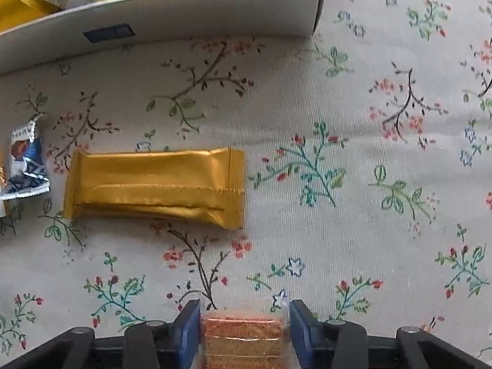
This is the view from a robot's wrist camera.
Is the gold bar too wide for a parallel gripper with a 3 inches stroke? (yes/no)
no

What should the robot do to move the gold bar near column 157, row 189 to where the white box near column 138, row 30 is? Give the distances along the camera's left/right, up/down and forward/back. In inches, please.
left 0.8 inches / up 4.0 inches / forward 0.1 inches

